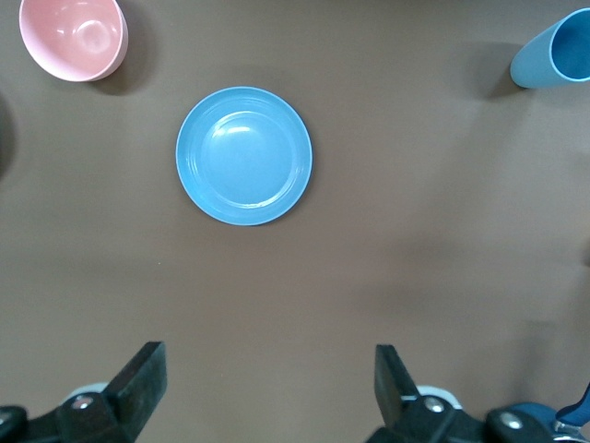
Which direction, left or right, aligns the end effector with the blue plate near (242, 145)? left
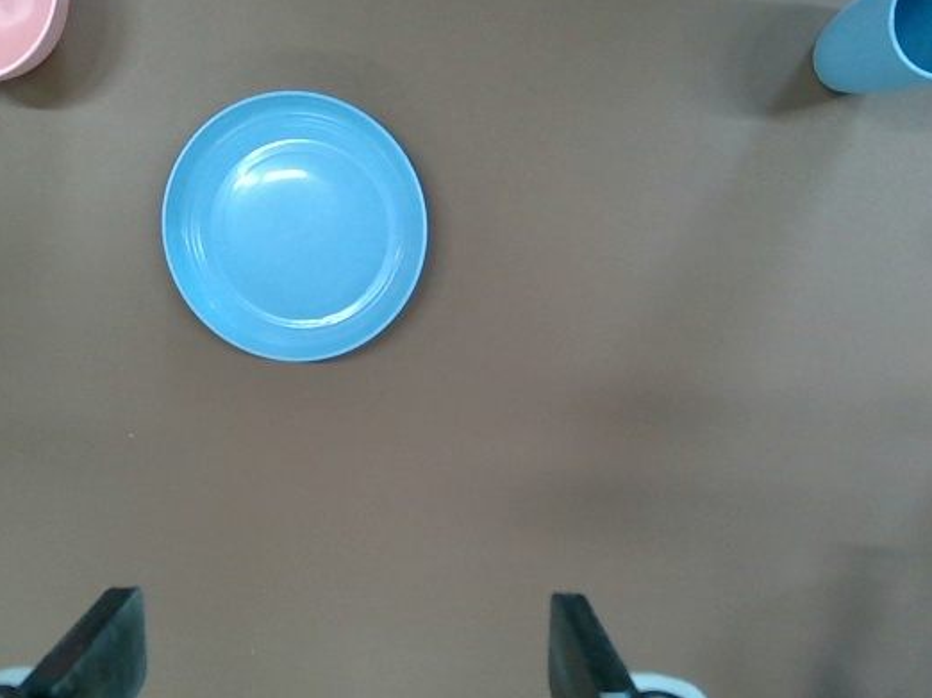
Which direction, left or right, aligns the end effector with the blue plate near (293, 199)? left
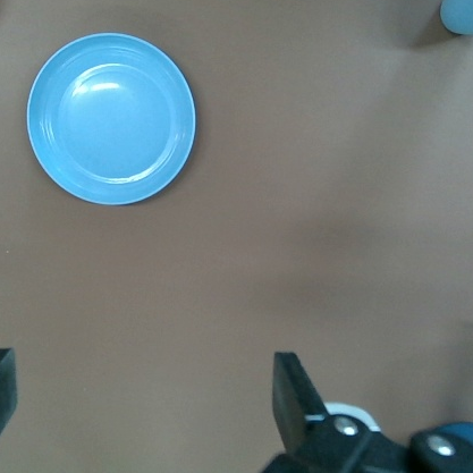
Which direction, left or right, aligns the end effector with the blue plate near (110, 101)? left
